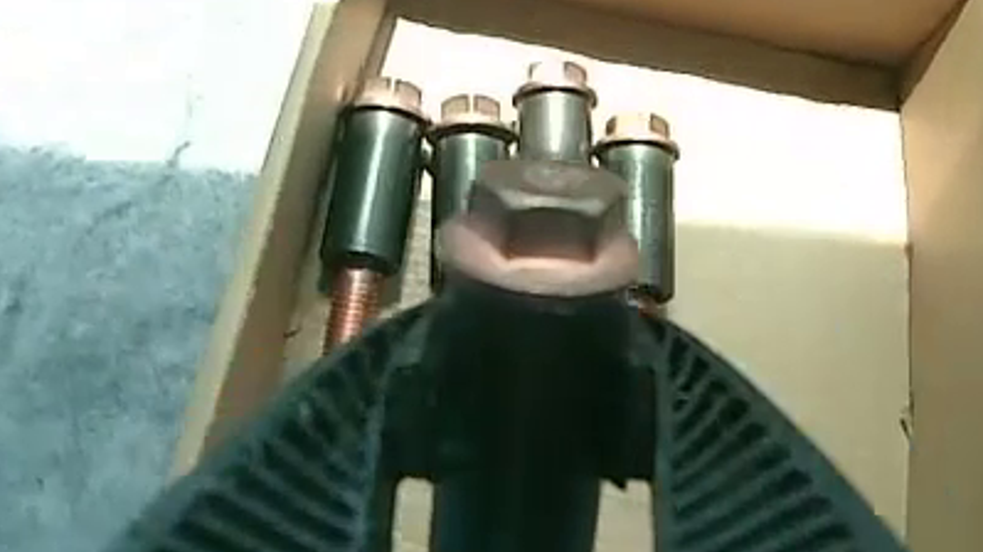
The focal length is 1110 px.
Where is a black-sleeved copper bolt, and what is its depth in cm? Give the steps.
Position in the image: (370, 200)
Edges: (330, 209), (407, 222)
Span in the image = sqrt((407 - 330)^2 + (222 - 209)^2) = 78 px
True span ≈ 1.7 cm
Distance = focal length * true span / span in the image = 1110 * 1.7 / 78 = 24.2 cm
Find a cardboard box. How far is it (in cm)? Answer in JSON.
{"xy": [858, 232], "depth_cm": 27.8}
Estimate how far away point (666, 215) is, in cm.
25.4
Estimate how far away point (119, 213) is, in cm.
24.8
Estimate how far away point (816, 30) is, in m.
0.291
